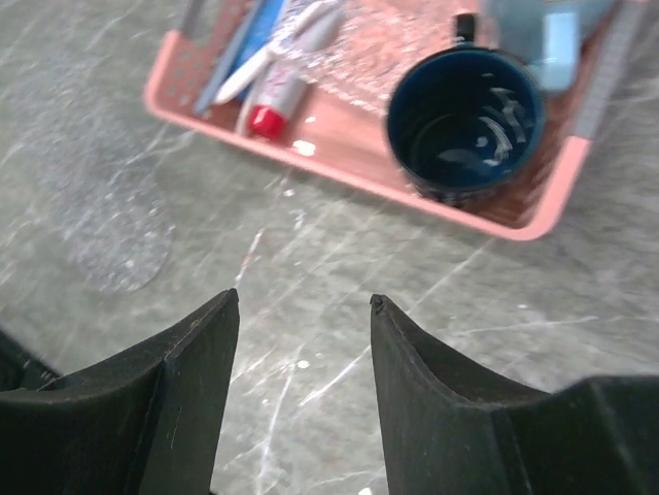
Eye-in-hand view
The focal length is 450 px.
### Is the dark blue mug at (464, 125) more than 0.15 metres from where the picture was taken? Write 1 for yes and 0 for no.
1

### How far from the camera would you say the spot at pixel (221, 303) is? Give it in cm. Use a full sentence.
The distance from the camera to the spot at pixel (221, 303) is 12.8 centimetres.

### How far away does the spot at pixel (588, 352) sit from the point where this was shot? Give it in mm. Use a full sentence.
The z-distance from the camera to the spot at pixel (588, 352) is 306 millimetres.

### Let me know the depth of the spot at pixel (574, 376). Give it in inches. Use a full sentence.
Looking through the camera, the spot at pixel (574, 376) is about 12.1 inches away.

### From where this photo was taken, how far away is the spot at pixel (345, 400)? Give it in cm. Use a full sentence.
The spot at pixel (345, 400) lies at roughly 35.0 centimetres from the camera.

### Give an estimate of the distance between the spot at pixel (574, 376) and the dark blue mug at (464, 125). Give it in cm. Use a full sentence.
The spot at pixel (574, 376) and the dark blue mug at (464, 125) sit about 19.2 centimetres from each other.

